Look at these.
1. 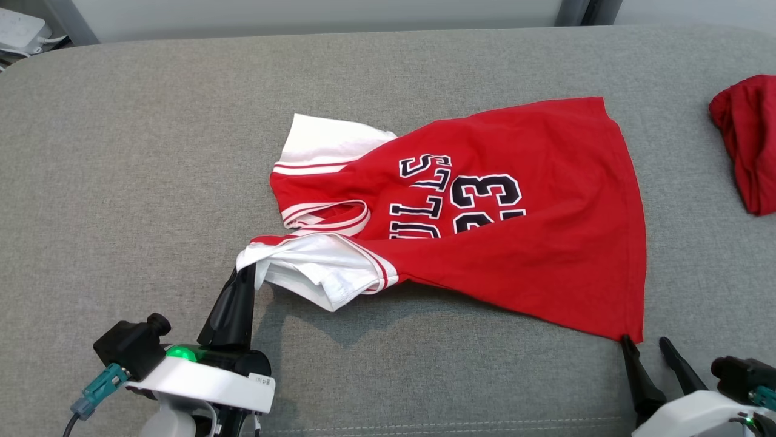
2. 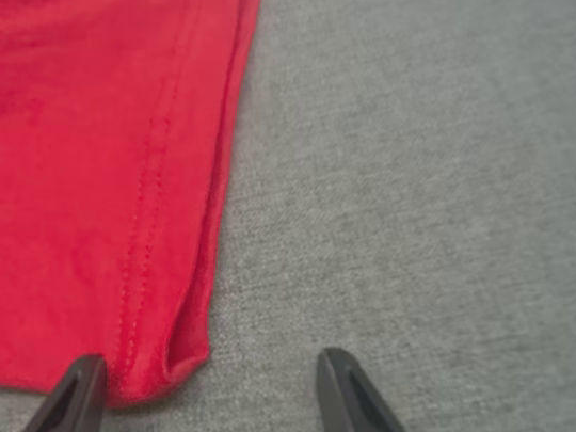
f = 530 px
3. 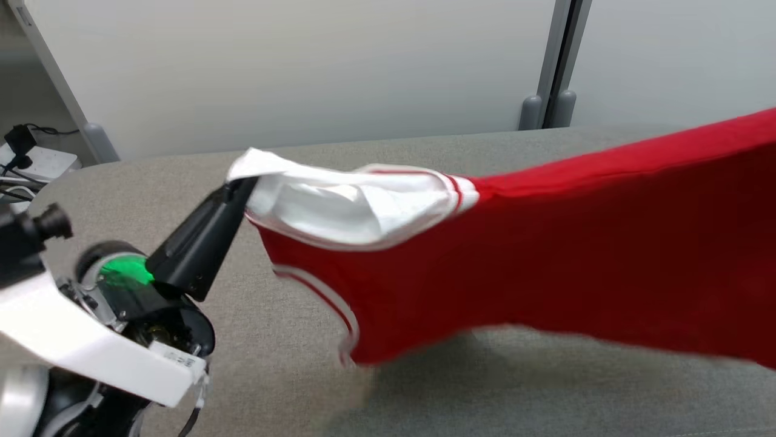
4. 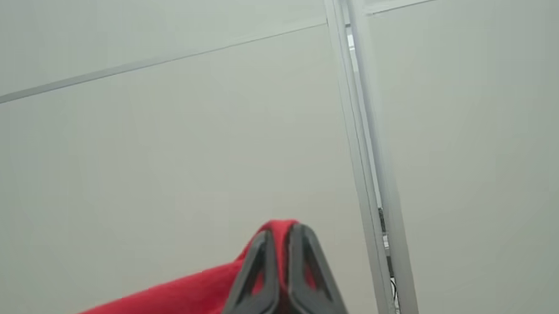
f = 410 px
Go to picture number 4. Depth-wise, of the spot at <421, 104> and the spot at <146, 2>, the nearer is the spot at <421, 104>.
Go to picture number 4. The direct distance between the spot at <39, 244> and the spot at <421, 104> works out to 872 millimetres.
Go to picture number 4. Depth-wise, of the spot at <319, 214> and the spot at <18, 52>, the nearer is the spot at <319, 214>.
